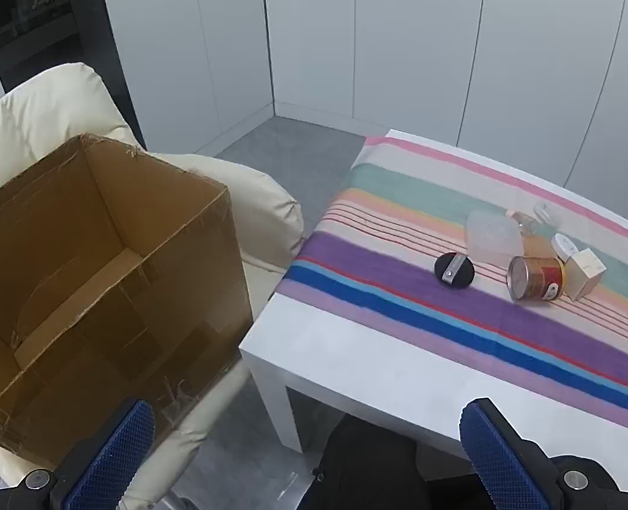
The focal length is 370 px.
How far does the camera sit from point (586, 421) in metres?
0.300

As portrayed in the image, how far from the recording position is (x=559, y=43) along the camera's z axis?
0.862 metres

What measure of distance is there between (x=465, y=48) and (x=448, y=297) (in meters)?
1.107

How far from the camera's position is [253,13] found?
132.3cm

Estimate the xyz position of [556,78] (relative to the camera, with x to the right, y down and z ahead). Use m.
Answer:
(0.831, -0.637, 0.952)

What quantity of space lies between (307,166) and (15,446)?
1377mm

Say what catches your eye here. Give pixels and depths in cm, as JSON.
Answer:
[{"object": "cream chair", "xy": [30, 132], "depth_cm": 46.6}, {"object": "box", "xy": [89, 275], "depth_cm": 50.3}]

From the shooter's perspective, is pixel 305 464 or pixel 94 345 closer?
pixel 94 345

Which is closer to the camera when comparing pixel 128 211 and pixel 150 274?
pixel 150 274

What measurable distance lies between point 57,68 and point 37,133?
0.132 meters

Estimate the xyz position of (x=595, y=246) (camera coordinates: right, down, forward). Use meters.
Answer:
(0.480, -0.030, 0.489)

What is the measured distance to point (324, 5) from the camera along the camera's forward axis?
123.5 centimetres

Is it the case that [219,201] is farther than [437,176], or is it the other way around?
[437,176]

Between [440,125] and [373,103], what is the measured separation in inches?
11.93

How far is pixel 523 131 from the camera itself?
3.807ft

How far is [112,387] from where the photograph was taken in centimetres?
24.5

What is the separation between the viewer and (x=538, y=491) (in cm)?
5.5

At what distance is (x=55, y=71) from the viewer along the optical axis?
47.5 centimetres
